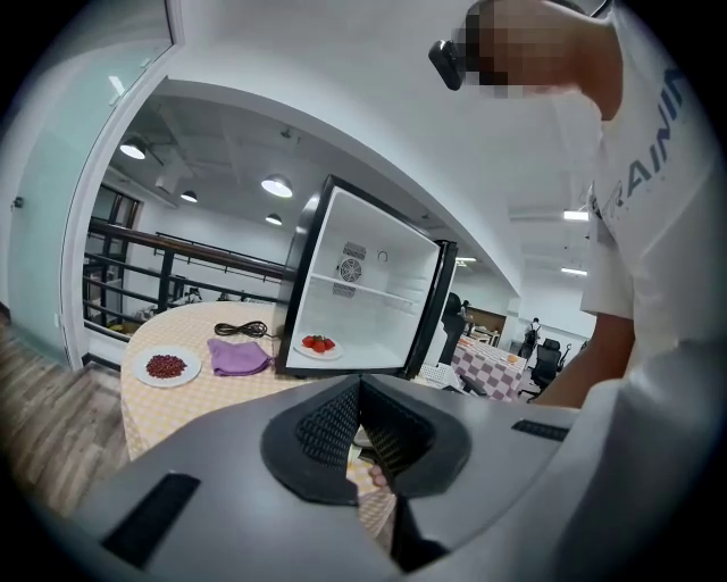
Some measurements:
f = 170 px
more remote of the purple cloth at (239, 356) and point (399, 294) - point (399, 294)
depth of point (516, 342) - 4.1 m
point (500, 250) to the purple cloth at (239, 356) dist - 4.0 m
nearer item, point (500, 250) vs point (411, 337) - point (411, 337)
estimated 3D distance, point (399, 294) to point (461, 231) - 2.1 m
est. distance point (440, 281) to point (411, 337) - 0.2 m
distance from camera to point (461, 231) - 2.1 m
camera range to point (440, 281) - 0.5 m
